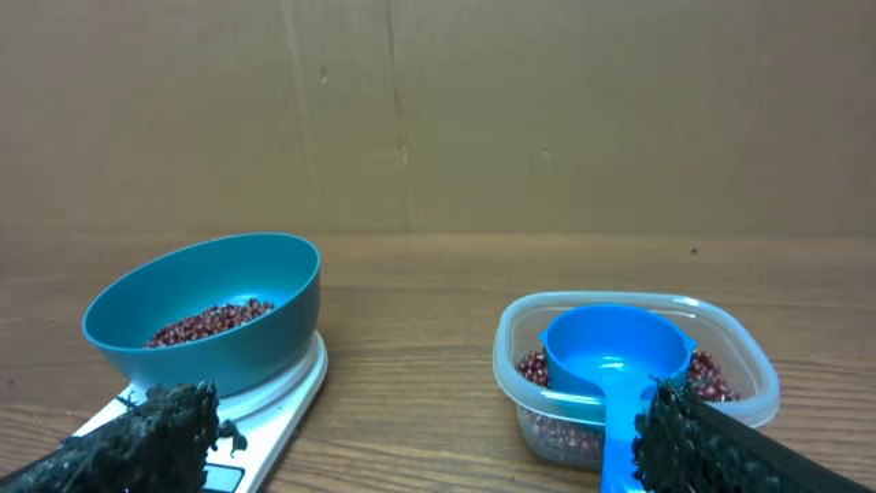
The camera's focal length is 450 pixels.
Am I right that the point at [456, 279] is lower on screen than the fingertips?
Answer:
no
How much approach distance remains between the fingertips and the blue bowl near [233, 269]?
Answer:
29.6 cm
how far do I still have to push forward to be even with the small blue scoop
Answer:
19.1 cm
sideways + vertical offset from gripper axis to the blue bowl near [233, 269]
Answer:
19.1 cm left; 12.3 cm down
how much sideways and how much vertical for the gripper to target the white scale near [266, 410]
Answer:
12.2 cm left; 17.0 cm down
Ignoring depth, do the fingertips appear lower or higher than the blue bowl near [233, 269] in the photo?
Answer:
lower
